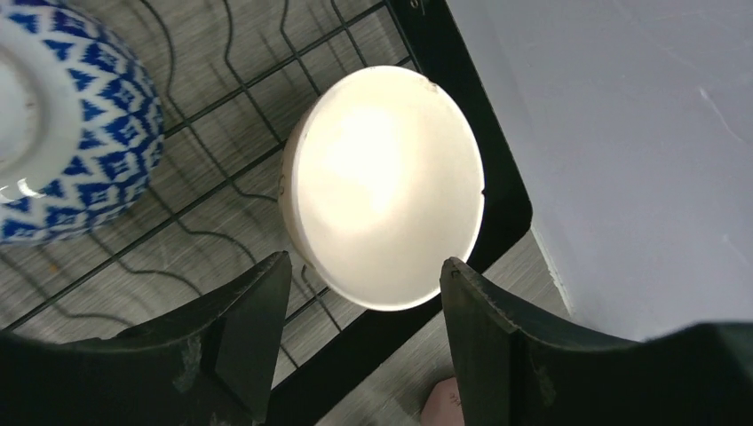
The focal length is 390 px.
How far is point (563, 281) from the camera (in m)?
0.405
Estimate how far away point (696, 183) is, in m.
0.244
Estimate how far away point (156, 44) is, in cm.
20.9
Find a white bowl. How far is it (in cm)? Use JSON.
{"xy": [383, 175], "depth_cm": 22.6}
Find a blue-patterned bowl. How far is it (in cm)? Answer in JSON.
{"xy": [79, 99], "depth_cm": 14.4}
